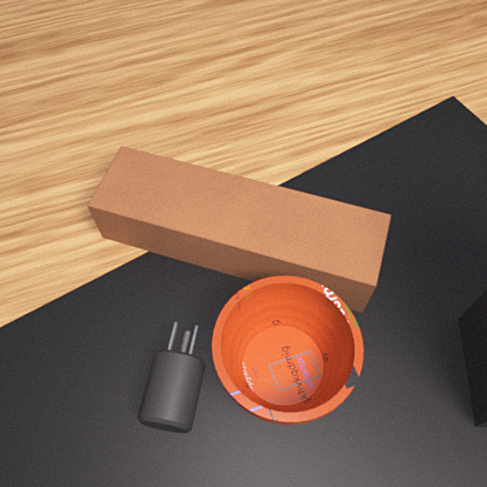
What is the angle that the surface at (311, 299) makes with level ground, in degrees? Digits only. 81
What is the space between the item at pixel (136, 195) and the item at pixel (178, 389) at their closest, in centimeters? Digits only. 4.8
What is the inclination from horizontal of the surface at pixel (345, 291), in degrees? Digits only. 90
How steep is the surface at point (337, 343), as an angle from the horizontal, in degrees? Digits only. 70
